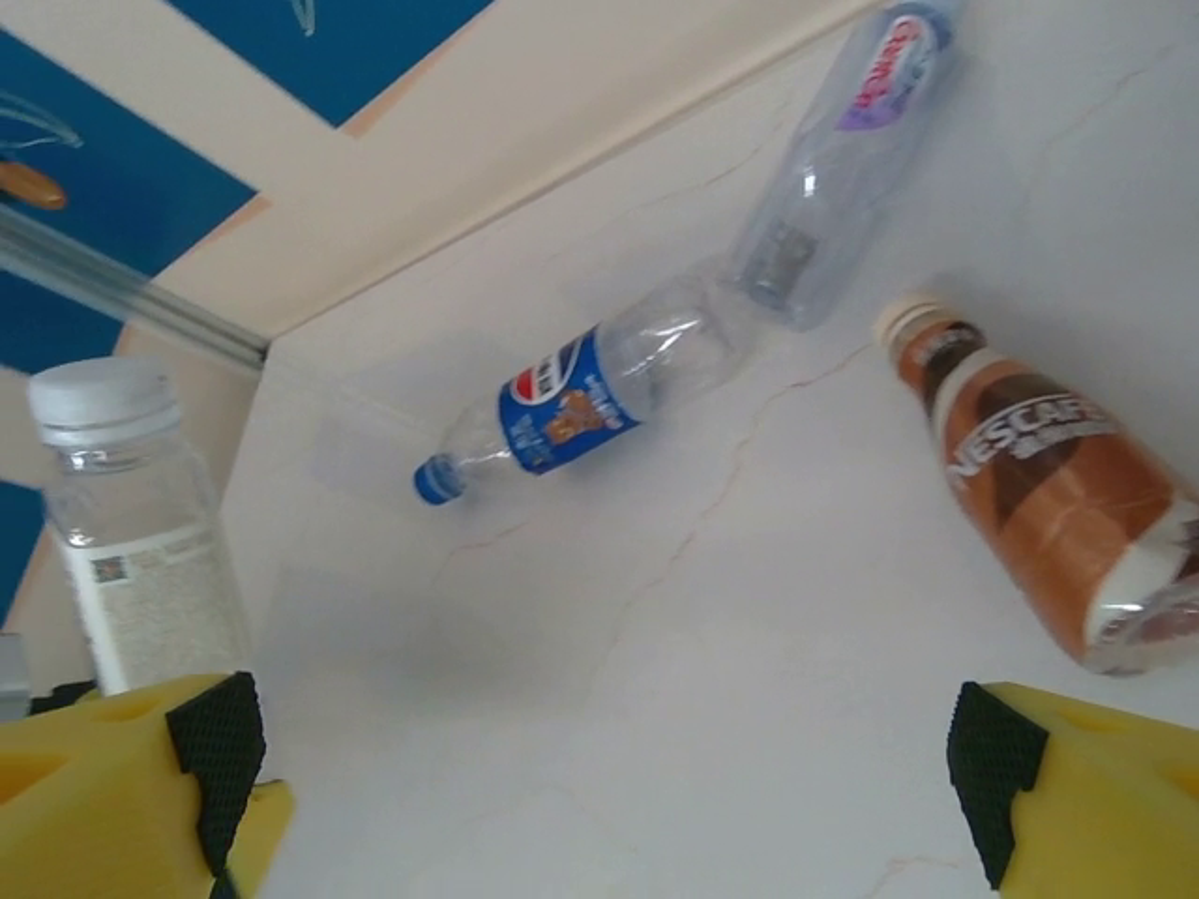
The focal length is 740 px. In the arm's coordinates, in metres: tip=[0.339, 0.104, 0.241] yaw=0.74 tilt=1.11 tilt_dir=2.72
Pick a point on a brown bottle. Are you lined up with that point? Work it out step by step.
Brown bottle: pixel (1093, 525)
Spot straight below the gripper: (1023, 799)
Offset right in the image ~ 0.048 m
Offset up in the image ~ 0.067 m
Image right, in the arm's axes = (cos(yaw), sin(yaw)) = (cos(0.74), sin(0.74)) = (0.738, 0.674)
Image up, in the arm's axes = (-sin(yaw), cos(yaw)) = (-0.674, 0.738)
Move = offset right * image right + offset up * image up = 0.048 * (0.738, 0.674) + 0.067 * (-0.674, 0.738) = (-0.010, 0.082) m
Target = tip + move = (0.339, 0.104) + (-0.010, 0.082) = (0.329, 0.186) m
Length of the move = sqrt((-0.010)**2 + 0.082**2) = 0.083 m
Lined up (within 0.02 m)? 0.083 >= 0.02, so no
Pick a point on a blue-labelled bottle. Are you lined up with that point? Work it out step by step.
Blue-labelled bottle: pixel (664, 351)
Spot straight below the gripper: (1023, 799)
Offset right in the image ~ -0.108 m
Offset up in the image ~ 0.210 m
Image right, in the arm's axes = (cos(yaw), sin(yaw)) = (cos(0.74), sin(0.74)) = (0.738, 0.674)
Image up, in the arm's axes = (-sin(yaw), cos(yaw)) = (-0.674, 0.738)
Move = offset right * image right + offset up * image up = -0.108 * (0.738, 0.674) + 0.210 * (-0.674, 0.738) = (-0.221, 0.082) m
Target = tip + move = (0.339, 0.104) + (-0.221, 0.082) = (0.118, 0.186) m
Length of the move = sqrt((-0.221)**2 + 0.082**2) = 0.236 m
Lined up (within 0.02 m)? 0.236 >= 0.02, so no
